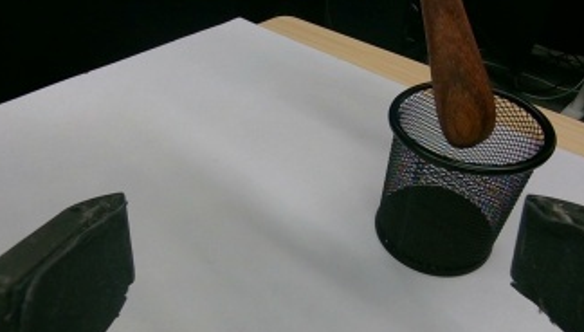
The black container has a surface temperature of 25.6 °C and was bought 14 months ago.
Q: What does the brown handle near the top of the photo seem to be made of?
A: It seems to be made of wood.
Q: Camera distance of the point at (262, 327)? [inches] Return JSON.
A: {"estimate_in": 9.2}
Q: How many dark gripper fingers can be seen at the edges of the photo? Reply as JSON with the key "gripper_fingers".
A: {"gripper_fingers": 2}
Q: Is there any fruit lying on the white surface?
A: No, there is no fruit on the white surface.
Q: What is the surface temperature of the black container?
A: 25.6 °C
